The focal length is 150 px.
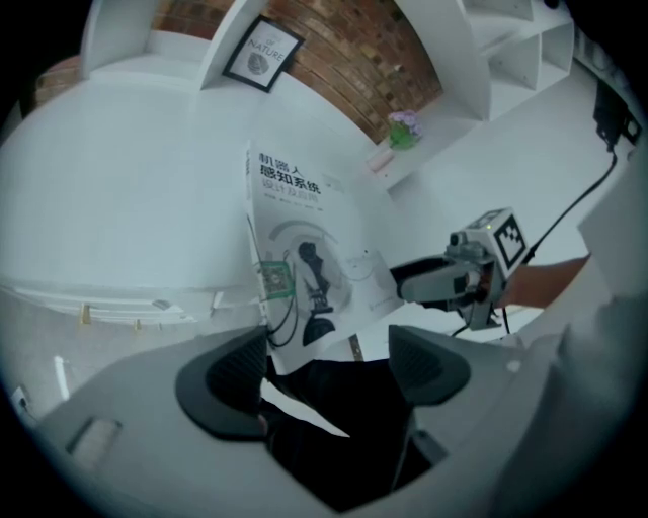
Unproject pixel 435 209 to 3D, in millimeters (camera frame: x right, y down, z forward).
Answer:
(467, -197, 564)

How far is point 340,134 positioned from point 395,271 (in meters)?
0.61

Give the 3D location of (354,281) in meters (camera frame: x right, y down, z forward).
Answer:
(0.031, 0.030, 0.171)

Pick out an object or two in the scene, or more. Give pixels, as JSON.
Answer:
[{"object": "book", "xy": [303, 253]}]

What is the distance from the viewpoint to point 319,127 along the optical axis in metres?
0.43

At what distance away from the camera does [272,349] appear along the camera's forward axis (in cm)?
9.3

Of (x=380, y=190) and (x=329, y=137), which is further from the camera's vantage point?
(x=380, y=190)

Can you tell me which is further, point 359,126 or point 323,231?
point 359,126

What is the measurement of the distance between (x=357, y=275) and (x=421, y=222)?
2.003 feet

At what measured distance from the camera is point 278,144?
0.22 m

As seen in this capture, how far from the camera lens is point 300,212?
17.0cm

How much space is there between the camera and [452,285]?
5.50 inches

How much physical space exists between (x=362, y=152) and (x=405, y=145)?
209 mm

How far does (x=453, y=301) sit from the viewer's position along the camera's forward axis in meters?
0.18

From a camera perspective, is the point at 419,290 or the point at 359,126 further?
the point at 359,126

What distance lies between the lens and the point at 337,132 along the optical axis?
1.713ft

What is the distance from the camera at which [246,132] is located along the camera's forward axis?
0.18 m

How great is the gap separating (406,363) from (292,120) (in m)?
0.49
